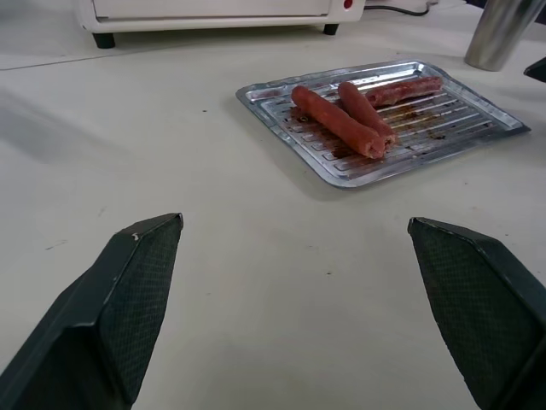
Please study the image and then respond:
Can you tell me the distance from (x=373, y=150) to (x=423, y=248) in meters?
0.140

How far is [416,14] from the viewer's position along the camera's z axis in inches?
22.33

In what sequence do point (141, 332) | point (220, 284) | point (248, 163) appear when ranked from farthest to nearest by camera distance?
point (248, 163)
point (220, 284)
point (141, 332)

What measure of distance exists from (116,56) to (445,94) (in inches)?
12.52

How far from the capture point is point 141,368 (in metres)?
0.071

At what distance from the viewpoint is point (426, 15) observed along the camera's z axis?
578mm

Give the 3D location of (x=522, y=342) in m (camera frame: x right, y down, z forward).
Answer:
(0.045, 0.024, 0.059)

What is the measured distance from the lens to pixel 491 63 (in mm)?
410

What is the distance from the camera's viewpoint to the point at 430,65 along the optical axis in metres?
0.357

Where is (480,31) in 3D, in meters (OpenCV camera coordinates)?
(0.247, -0.210, 0.391)

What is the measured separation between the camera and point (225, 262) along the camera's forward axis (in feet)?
0.528

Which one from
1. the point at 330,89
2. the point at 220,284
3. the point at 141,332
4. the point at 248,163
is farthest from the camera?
the point at 330,89

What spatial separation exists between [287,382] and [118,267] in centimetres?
7.7

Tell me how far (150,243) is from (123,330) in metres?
0.020

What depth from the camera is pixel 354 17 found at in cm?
42.1

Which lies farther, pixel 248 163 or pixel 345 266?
pixel 248 163

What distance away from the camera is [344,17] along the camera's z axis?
41.5 cm

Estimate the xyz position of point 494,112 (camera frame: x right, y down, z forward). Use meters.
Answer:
(0.204, -0.088, 0.304)

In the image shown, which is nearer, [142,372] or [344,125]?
[142,372]

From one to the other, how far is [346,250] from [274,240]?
0.125 feet

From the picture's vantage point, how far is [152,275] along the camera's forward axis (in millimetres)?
77

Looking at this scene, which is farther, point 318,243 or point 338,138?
point 338,138

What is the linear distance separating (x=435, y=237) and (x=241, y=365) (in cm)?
7.6
